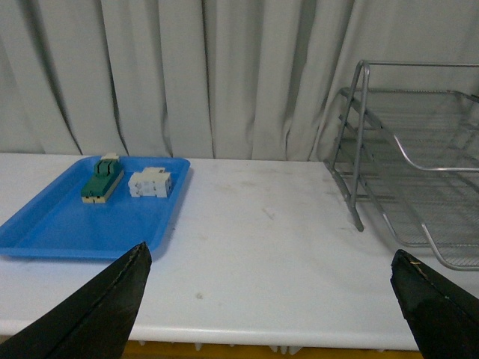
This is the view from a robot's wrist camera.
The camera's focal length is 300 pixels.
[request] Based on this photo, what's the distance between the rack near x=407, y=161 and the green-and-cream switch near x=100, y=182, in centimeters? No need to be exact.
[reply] ~55 cm
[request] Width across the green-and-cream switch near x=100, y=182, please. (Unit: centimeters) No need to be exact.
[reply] Looks like 6 cm.
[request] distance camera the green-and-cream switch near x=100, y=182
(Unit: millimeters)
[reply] That's 605 mm.
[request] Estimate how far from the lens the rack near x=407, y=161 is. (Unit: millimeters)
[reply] 402 mm, roughly.
